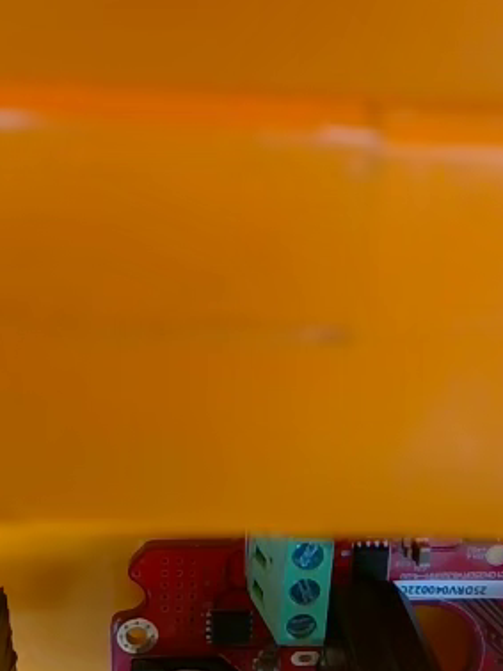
**Report the depth difference of the surface at (500, 602) with respect to the surface at (132, 153). (Unit: inches) Format: JSON**
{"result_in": 1.3}

**What is the distance between the surface at (87, 236) and the surface at (36, 265), measured point to point? (Unit: inches) Format: JSON**
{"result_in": 0.3}

**What distance separates the surface at (132, 153) from the surface at (240, 471)? (Unit: inches) Format: JSON**
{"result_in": 1.9}

**What depth would a depth sensor at the camera report for the surface at (240, 471)? (Unit: inches) Format: JSON**
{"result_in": 4.0}

**How far back from the lens is the surface at (87, 236)? (Unit: inches) Format: JSON**
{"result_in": 3.3}

**Estimate depth: the surface at (123, 639). (Unit: inches) Format: JSON**
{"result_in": 4.0}

